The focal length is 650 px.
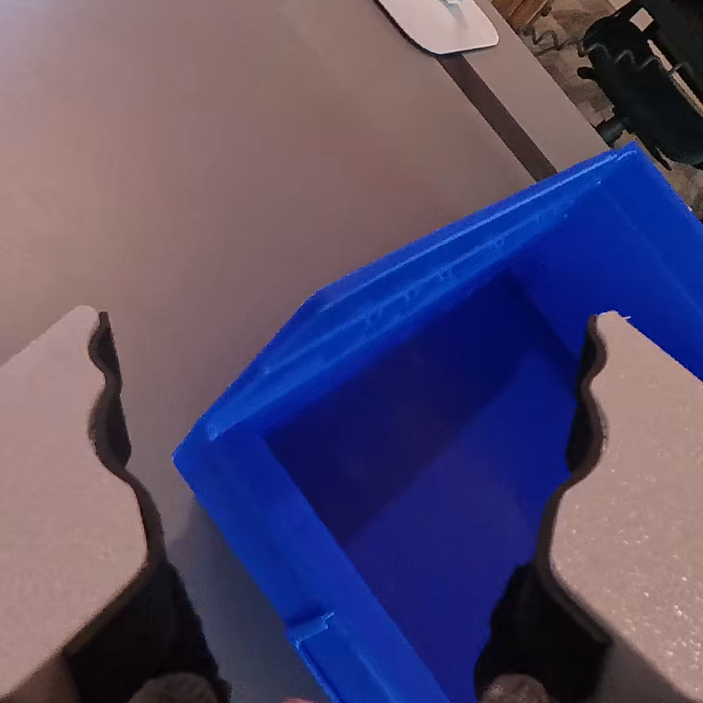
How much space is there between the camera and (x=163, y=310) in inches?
9.97

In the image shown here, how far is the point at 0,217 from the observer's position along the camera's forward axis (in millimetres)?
232

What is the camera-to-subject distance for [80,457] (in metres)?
0.086

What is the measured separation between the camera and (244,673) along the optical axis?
0.205 meters

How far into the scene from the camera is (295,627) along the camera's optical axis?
18.6 centimetres

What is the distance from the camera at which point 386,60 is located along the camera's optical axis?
0.462 metres

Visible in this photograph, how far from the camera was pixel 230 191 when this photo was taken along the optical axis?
1.007 ft

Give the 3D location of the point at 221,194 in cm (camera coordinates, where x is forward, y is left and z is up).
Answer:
(30.2, 6.2, 7.3)

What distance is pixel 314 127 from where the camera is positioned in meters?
0.372

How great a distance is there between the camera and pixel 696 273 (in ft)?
1.172
